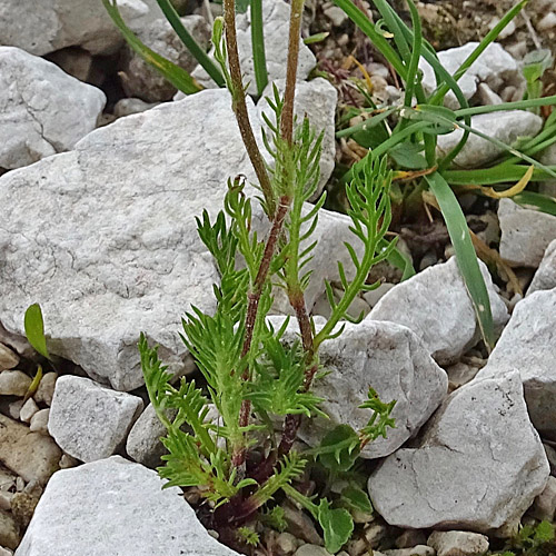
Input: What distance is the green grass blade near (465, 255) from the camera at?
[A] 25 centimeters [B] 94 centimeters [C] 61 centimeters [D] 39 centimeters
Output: D
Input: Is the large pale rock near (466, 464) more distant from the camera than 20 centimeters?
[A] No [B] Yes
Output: B
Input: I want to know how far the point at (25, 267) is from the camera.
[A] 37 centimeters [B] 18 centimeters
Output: A
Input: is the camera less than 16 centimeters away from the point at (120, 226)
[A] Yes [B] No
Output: B
